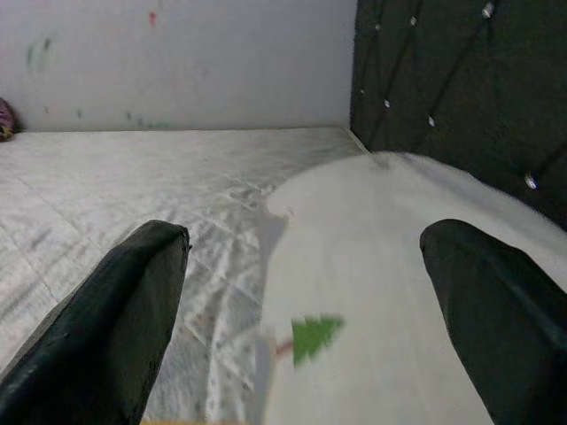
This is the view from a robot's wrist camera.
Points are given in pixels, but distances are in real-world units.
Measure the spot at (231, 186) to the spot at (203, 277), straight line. 0.346 meters
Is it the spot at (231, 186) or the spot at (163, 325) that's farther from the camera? The spot at (231, 186)
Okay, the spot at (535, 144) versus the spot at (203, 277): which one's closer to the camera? The spot at (535, 144)
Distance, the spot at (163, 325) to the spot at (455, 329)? 0.071 meters
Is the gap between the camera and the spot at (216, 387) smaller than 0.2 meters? No
